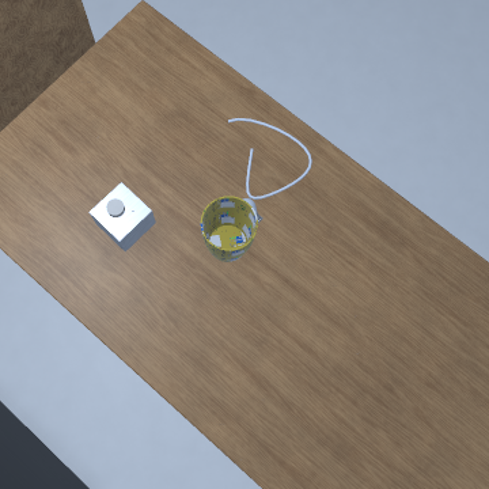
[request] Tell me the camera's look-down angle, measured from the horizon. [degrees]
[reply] 74
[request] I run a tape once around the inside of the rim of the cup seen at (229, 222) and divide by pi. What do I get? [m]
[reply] 0.079
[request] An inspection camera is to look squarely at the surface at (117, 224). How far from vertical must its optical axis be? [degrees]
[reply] 2
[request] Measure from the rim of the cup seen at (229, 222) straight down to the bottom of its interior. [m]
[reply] 0.104
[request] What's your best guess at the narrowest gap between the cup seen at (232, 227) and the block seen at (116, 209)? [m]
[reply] 0.083
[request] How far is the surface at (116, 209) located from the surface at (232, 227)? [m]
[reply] 0.194
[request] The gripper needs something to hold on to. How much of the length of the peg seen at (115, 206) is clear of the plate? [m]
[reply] 0.011
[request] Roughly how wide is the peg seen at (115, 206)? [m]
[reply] 0.027
